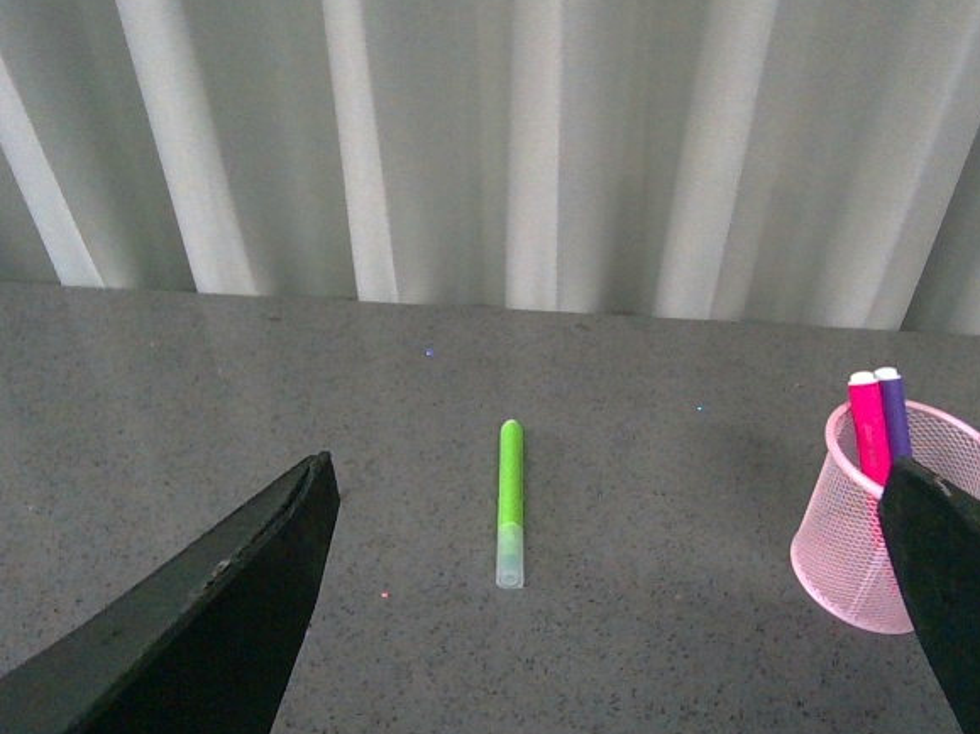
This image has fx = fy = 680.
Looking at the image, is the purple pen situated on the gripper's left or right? That's right.
